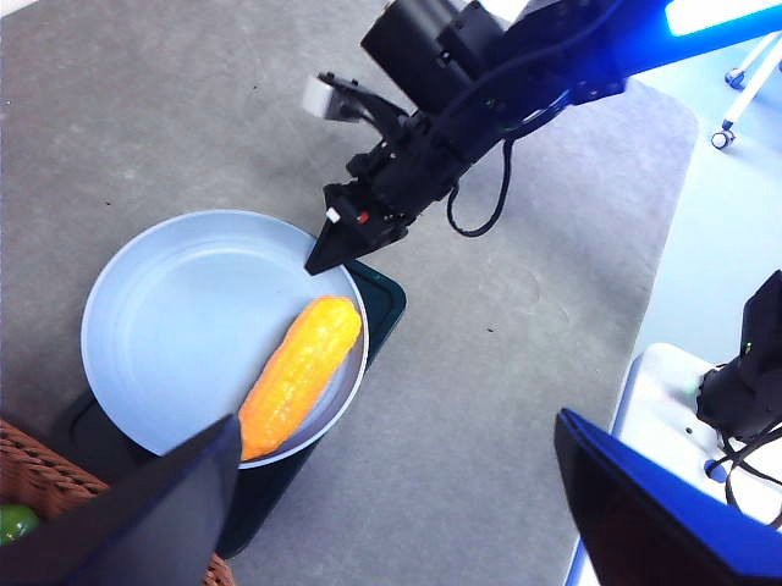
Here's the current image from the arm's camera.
> Is the plate near (185, 318) closest to the right or left edge of the photo?
Left.
> Which way, right or left, should a helper shove the corn, as seen by the camera, so the gap between it and the gripper grows?
Left.
> Swiping the corn toward the gripper: right or left, from the camera's view?
Right.
